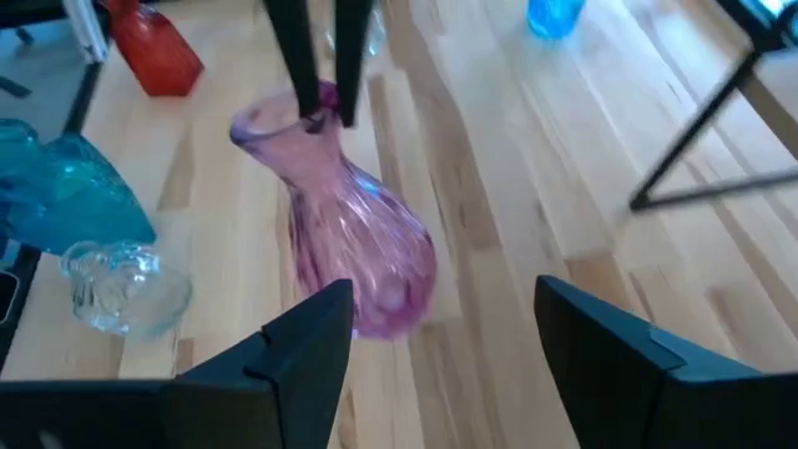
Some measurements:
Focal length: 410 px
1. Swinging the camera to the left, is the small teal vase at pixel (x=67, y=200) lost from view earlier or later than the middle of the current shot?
Later.
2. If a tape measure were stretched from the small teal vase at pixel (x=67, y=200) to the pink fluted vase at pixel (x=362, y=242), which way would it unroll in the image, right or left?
Right.
